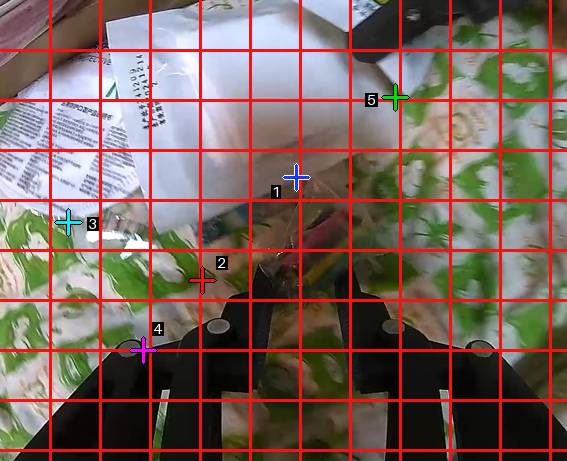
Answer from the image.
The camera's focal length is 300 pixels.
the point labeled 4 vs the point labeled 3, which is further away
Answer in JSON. {"result": "point labeled 3"}
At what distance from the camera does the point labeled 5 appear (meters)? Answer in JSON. {"result_m": 0.122}
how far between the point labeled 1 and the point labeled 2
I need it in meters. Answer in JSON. {"result_m": 0.057}
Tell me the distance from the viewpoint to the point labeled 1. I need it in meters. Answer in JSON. {"result_m": 0.119}
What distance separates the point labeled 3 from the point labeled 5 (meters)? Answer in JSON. {"result_m": 0.157}
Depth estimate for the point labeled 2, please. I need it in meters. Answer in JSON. {"result_m": 0.116}
